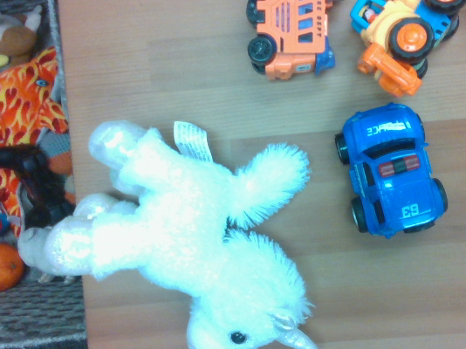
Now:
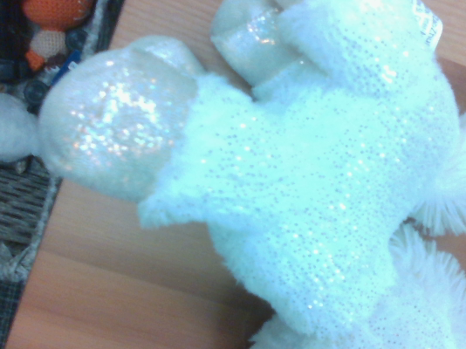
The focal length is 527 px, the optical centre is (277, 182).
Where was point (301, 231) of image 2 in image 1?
[164, 256]
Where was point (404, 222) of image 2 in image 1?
[232, 230]
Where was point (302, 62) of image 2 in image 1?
[144, 188]
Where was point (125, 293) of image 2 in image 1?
[132, 315]
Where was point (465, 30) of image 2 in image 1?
[237, 121]
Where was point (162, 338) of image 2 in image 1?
[158, 328]
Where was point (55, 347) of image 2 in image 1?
out of view
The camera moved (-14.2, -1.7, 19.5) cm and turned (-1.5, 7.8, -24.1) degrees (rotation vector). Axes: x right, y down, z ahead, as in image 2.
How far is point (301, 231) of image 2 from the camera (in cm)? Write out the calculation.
In image 1: (164, 256)
Lens distortion: small
Corrected for the turn = (164, 256) rotated by (1.5, -7.8, 24.1) degrees = (70, 175)
Parallax in x = 70 - 301 = -231 px
Pixels from centre = 70 - 277 = -207 px
Depth = (focal length * move right - pixels from centre * move ahead) / parallax = (527 * (-14.2) - (-207) * 19.5) / (-231) = (-7483.4 - (-4036.5)) / (-231) = -3446.9 / (-231) = 14.9 cm
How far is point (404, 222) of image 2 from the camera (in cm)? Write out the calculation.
In image 1: (232, 230)
Lens distortion: small
Corrected for the turn = (232, 230) rotated by (1.5, -7.8, 24.1) degrees = (147, 179)
Parallax in x = 147 - 404 = -257 px
Pixels from centre = 147 - 277 = -130 px
Depth = (focal length * move right - pixels from centre * move ahead) / parallax = (527 * (-14.2) - (-130) * 19.5) / (-257) = (-7483.4 - (-2535)) / (-257) = -4948.4 / (-257) = 19.3 cm
